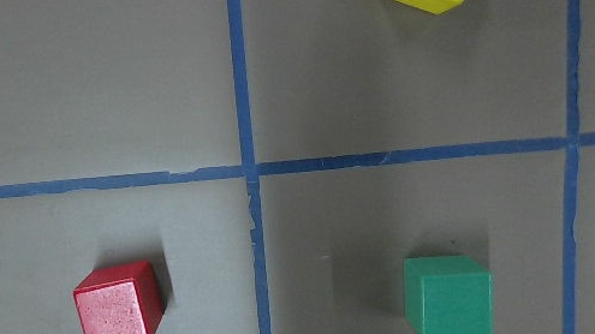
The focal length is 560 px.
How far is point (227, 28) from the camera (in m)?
0.414
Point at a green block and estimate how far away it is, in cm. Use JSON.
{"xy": [448, 290], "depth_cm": 38.9}
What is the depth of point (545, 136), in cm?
41.7
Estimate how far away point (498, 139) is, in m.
0.419
